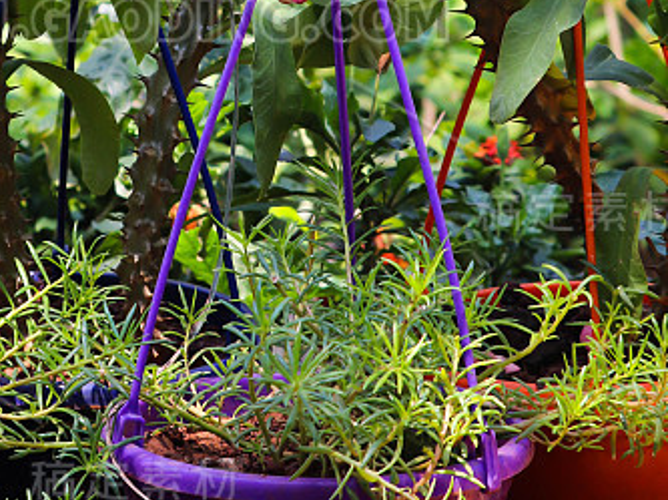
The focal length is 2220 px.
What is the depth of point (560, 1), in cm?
125.6
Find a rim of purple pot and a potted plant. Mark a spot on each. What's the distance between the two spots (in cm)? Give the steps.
Rim of purple pot: pixel (277, 484), depth ≈ 110.2 cm
Potted plant: pixel (323, 474), depth ≈ 112.3 cm
Gap in the image plane ≈ 2.5 cm
Depth gap = 112.3 - 110.2 = 2.1 cm
Total distance = √(gap in the image plane² + depth gap²) = √(2.5² + 2.1²) = 3.3 cm
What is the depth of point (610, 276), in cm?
131.7
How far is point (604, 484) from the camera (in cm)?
127.9
